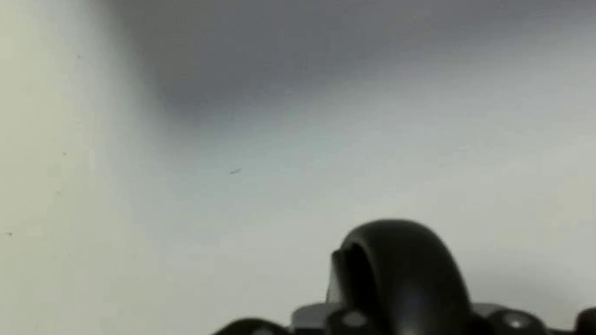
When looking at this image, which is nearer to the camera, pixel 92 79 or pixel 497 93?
pixel 92 79

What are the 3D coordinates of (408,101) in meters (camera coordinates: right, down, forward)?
(0.043, -0.026, 0.262)

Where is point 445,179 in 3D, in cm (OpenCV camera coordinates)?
(6.1, 0.5, 27.1)

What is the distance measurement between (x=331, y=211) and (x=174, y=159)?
68mm

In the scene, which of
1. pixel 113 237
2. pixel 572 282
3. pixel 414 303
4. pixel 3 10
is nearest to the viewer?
pixel 414 303

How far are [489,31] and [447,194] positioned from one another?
0.066 metres

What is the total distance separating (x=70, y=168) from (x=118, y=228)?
30 millimetres

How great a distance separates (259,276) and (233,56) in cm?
9.1

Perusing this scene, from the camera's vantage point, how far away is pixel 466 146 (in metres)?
0.270

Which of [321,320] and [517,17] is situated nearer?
[321,320]

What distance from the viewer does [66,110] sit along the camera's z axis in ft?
0.803

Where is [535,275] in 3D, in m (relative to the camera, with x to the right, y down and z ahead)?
(0.103, 0.048, 0.286)

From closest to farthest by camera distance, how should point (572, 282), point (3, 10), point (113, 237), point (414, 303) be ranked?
point (414, 303), point (3, 10), point (113, 237), point (572, 282)

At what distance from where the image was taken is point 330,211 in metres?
0.267

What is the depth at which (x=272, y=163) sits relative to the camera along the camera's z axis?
260mm

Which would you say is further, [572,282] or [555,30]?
[572,282]

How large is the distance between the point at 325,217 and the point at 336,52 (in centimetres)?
6.6

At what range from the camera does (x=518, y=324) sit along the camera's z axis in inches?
4.93

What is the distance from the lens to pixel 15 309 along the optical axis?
0.256 m

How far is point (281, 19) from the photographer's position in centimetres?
24.9

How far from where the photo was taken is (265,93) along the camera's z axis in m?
0.254

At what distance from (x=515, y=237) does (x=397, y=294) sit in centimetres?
16.1

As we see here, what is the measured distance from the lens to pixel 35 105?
0.796ft
